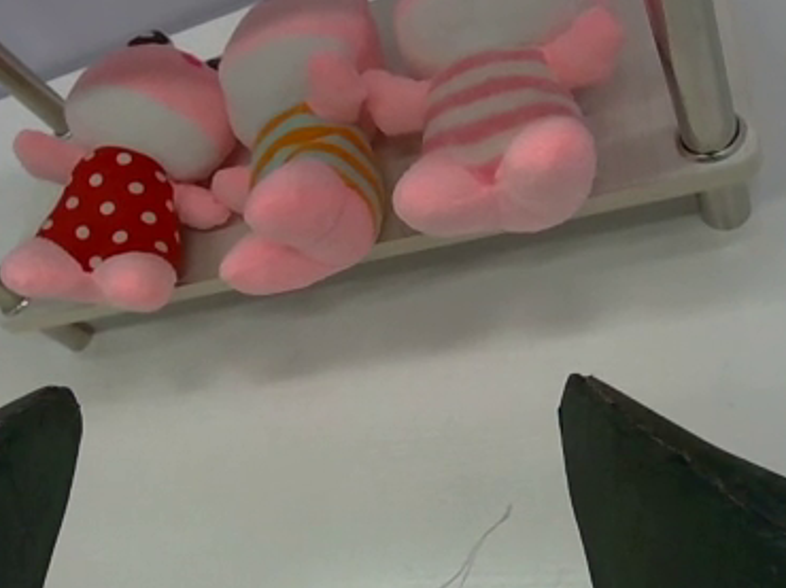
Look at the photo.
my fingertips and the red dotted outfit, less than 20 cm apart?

nope

